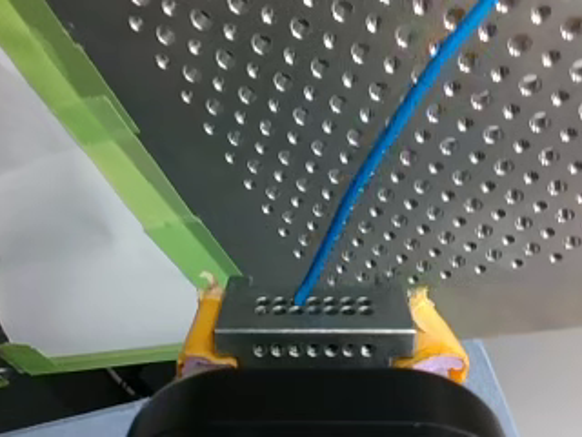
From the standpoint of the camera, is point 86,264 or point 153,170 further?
point 86,264

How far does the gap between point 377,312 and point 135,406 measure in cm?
41.0

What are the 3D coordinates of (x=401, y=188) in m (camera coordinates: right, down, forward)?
(0.058, -0.016, 0.289)

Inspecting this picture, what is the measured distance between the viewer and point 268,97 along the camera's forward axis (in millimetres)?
268

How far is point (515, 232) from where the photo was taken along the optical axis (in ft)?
0.96

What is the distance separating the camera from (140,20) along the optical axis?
0.837 ft

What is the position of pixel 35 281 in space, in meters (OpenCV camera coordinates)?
(-0.209, 0.052, 0.454)

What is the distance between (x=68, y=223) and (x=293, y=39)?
222 millimetres

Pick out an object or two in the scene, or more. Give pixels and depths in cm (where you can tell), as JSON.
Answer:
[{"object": "blue cable", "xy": [368, 172]}, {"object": "perforated counter", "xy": [553, 182], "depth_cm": 26.5}]

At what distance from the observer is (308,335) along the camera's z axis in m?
0.11

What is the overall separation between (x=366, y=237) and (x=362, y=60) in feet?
0.37

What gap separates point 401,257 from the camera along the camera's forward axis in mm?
329

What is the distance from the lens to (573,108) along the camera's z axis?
0.24 meters

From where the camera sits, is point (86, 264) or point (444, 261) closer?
point (444, 261)

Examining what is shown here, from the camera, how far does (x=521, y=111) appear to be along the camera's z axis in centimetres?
24.3

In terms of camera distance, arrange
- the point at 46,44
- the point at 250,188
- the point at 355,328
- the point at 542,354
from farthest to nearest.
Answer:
1. the point at 542,354
2. the point at 250,188
3. the point at 46,44
4. the point at 355,328

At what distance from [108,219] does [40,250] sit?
0.296 feet

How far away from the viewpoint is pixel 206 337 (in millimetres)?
114
